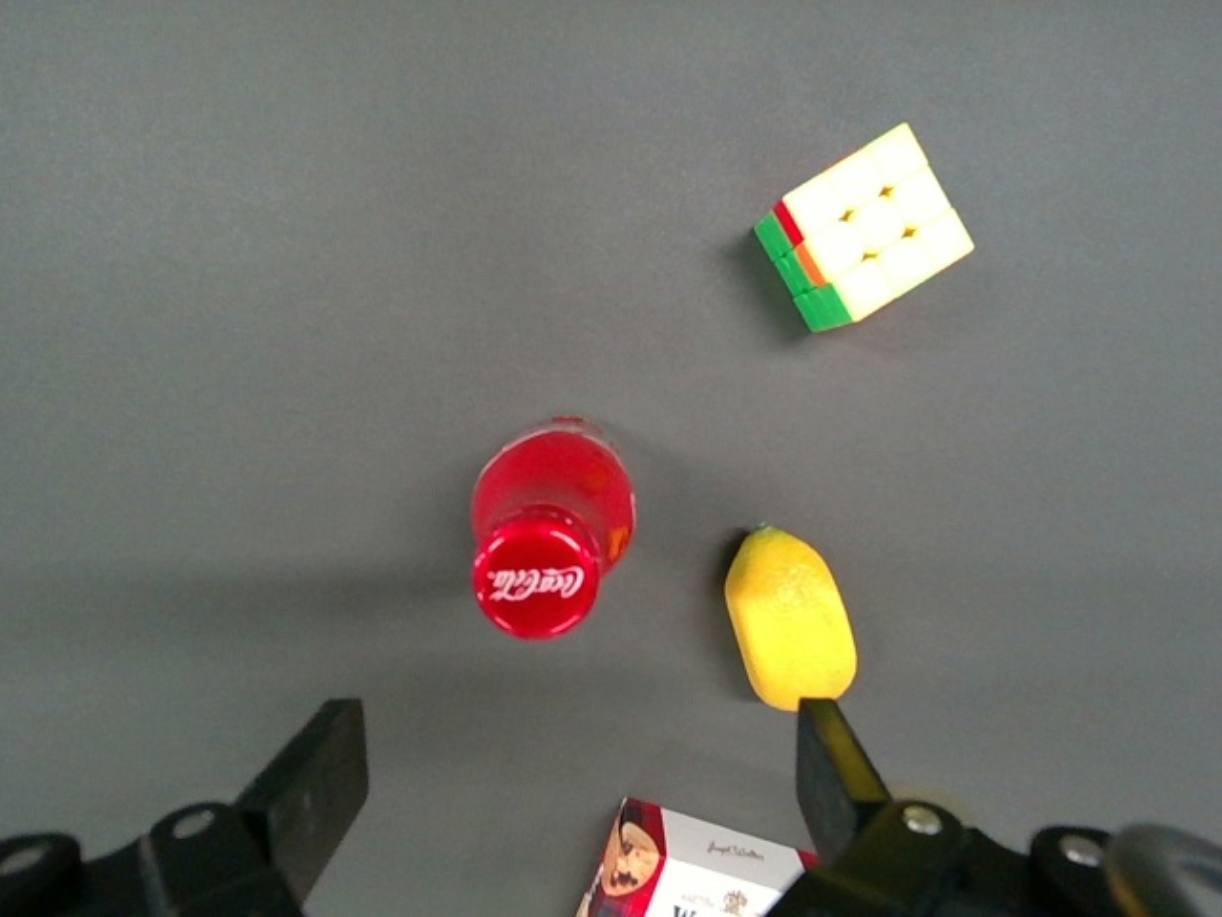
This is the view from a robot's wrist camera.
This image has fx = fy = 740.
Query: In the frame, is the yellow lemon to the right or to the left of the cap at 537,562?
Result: right
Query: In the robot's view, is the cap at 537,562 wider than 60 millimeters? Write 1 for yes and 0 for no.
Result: 0
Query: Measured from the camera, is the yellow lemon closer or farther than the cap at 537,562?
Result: farther
